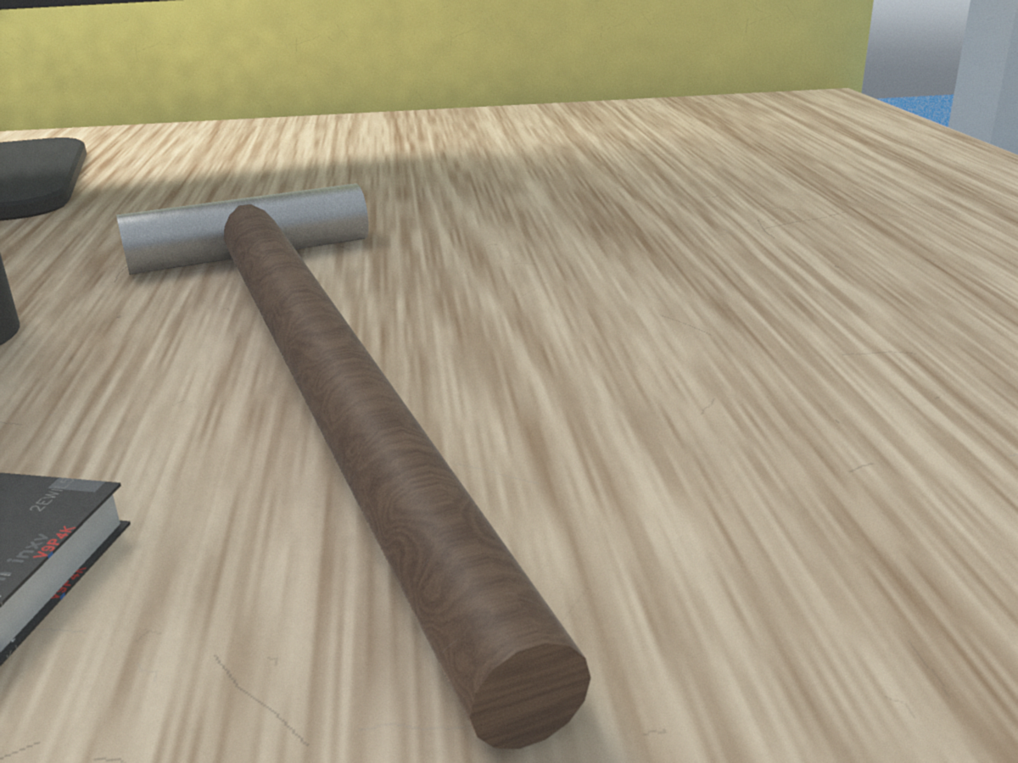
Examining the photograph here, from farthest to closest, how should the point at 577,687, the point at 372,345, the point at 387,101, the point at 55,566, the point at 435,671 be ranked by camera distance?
the point at 387,101
the point at 372,345
the point at 55,566
the point at 435,671
the point at 577,687

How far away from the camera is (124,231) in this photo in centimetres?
42.1

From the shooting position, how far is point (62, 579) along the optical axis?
0.234 meters

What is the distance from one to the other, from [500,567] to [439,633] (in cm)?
1.8

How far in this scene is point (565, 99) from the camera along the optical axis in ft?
2.532

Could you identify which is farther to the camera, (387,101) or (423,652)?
(387,101)

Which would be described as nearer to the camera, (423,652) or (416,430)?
(423,652)

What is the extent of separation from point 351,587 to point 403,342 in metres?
0.143

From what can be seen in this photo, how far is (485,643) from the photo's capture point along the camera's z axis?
17.9cm

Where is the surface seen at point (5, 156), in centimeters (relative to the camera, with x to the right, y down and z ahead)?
(-32.0, -14.3, 61.1)

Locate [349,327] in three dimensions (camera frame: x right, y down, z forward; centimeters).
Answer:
(-5.4, -1.8, 32.3)

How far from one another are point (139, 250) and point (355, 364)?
0.188 metres

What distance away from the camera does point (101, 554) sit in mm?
246

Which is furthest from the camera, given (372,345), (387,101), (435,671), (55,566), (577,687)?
(387,101)

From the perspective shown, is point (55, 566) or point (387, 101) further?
point (387, 101)

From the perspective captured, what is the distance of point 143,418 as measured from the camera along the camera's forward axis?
31.2cm

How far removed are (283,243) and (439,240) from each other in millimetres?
95

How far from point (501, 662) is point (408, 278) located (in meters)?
0.269

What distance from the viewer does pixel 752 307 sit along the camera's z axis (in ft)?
1.253

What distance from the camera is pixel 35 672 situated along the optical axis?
0.686 ft

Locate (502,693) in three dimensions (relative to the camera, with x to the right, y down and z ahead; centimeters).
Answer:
(-0.1, 5.8, 17.8)

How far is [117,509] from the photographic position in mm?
266

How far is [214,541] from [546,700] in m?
0.110
